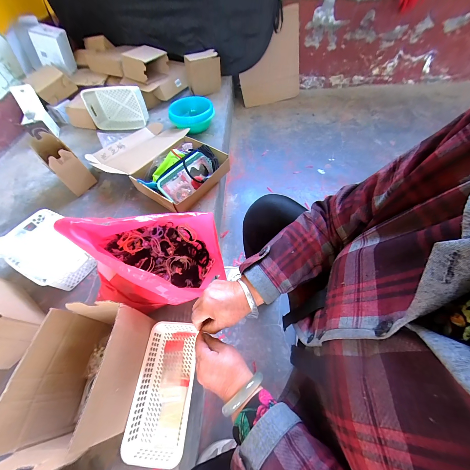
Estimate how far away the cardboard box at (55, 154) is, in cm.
91.2
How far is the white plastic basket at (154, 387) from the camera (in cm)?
50.8
